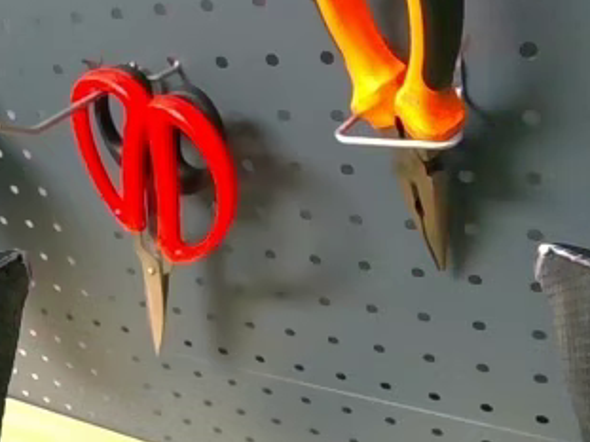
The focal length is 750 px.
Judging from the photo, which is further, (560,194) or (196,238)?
(196,238)

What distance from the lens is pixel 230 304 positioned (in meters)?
0.432

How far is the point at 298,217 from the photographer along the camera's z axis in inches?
14.29

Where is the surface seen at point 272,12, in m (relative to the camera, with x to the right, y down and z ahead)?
(-0.009, -0.084, 0.303)

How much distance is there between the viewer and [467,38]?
0.902ft

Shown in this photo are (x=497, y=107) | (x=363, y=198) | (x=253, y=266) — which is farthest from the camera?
(x=253, y=266)

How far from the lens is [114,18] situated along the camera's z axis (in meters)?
0.339

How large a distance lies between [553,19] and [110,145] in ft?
0.597

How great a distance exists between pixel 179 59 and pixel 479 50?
133 mm

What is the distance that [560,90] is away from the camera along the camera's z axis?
272 mm

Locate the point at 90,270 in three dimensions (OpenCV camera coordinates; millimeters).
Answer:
(-132, 32, 473)

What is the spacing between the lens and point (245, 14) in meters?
0.308

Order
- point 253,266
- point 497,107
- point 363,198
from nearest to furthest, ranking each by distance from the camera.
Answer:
point 497,107
point 363,198
point 253,266

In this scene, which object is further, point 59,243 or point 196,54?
point 59,243

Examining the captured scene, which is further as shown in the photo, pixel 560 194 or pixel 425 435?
pixel 425 435

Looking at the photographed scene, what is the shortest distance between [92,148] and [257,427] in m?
0.247

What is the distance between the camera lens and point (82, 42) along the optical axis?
0.358 metres

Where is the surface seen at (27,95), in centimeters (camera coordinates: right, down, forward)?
(-14.6, -6.8, 39.6)

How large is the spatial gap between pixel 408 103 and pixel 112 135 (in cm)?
13.8

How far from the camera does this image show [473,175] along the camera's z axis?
307mm

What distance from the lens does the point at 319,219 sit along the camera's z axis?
0.358m

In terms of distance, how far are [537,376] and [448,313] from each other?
0.167 ft

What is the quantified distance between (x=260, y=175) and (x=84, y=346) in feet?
0.823
